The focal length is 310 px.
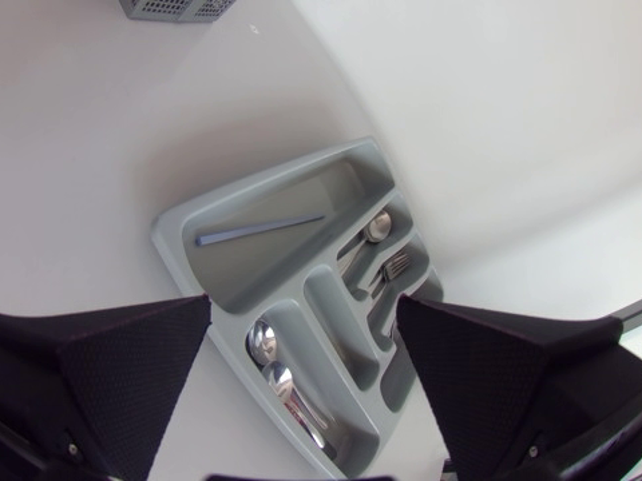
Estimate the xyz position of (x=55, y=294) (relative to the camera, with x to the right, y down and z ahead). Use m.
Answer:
(-0.153, 0.034, 0.125)

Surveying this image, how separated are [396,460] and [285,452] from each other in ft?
0.703

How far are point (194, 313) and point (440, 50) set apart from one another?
2.237 ft

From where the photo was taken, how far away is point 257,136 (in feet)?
1.033

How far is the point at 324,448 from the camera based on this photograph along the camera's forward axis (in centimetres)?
23.6

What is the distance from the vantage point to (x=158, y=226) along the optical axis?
6.45 inches

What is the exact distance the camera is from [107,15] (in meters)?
0.183

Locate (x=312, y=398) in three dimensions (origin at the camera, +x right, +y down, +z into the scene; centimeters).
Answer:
(-0.6, 14.2, 24.7)

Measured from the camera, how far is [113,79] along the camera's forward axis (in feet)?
0.609

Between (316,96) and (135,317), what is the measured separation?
48.9 cm

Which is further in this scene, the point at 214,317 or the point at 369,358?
the point at 369,358

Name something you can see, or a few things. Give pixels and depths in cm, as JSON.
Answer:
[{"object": "thin lavender-blue stick", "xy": [261, 227], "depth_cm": 27.2}]

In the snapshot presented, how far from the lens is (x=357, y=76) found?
2.057ft

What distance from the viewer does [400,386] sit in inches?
12.19

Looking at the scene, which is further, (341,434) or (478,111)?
(478,111)

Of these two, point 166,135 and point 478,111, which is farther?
point 478,111

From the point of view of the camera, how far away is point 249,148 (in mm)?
299

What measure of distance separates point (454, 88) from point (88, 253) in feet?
2.238
